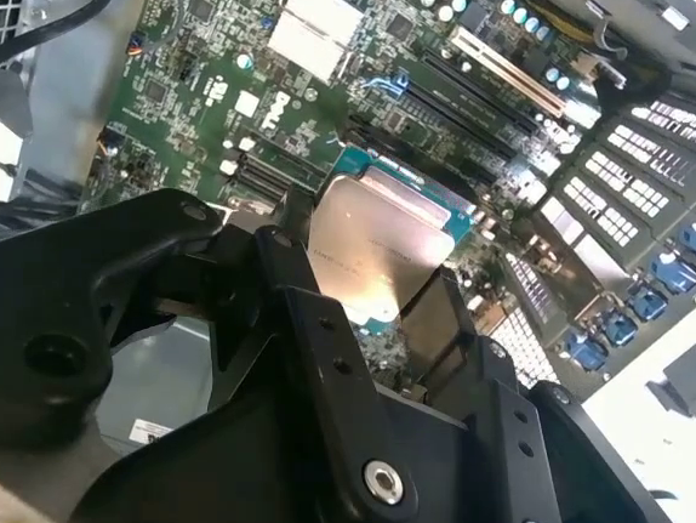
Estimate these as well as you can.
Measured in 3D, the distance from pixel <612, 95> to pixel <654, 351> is 0.141 m.
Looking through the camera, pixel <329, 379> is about 0.074 m away.
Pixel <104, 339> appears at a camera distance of 0.067 m.
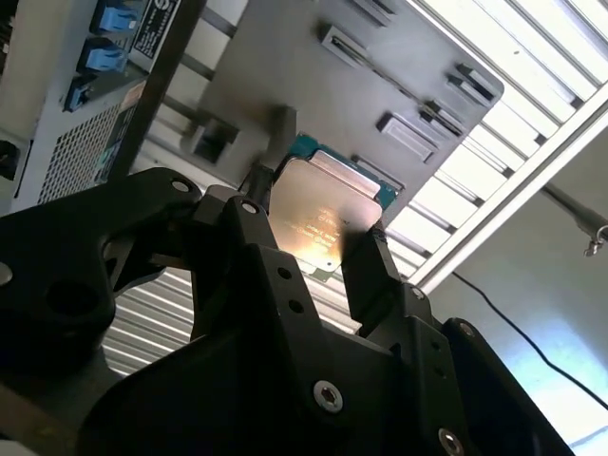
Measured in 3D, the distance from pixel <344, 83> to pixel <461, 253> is 0.233 m.
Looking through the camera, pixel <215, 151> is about 0.322 m away.
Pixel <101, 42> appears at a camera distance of 0.179 m.
